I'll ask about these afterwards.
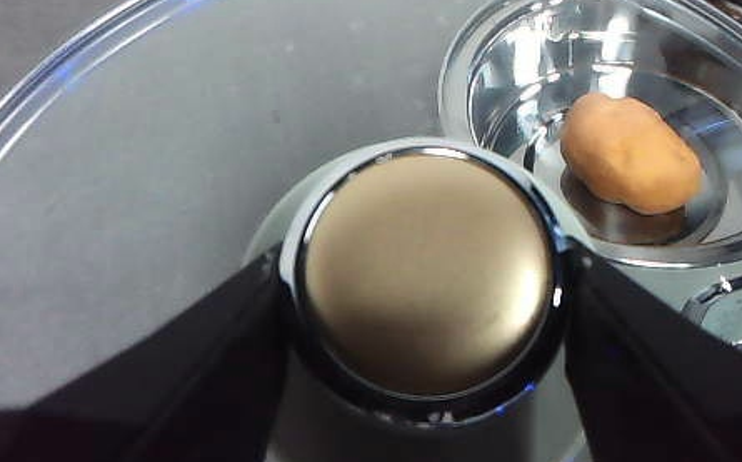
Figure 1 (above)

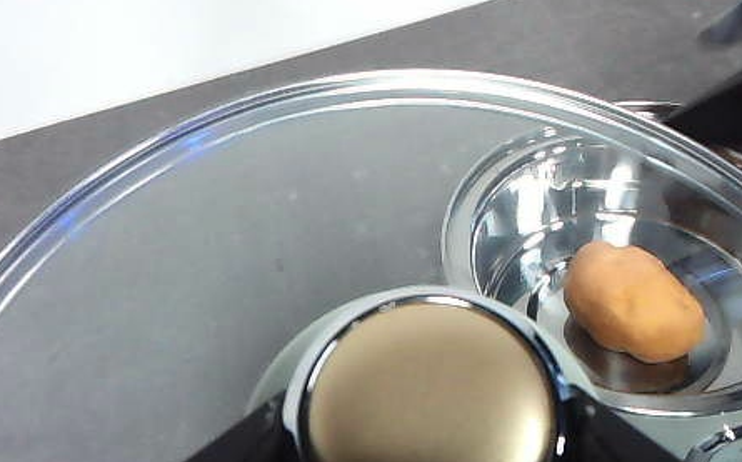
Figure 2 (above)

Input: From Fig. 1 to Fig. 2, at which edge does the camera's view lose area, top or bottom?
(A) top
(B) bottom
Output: B
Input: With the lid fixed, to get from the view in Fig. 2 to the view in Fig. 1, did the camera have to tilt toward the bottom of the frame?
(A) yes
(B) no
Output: A
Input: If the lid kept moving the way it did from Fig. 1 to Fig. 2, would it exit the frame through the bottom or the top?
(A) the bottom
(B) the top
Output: A
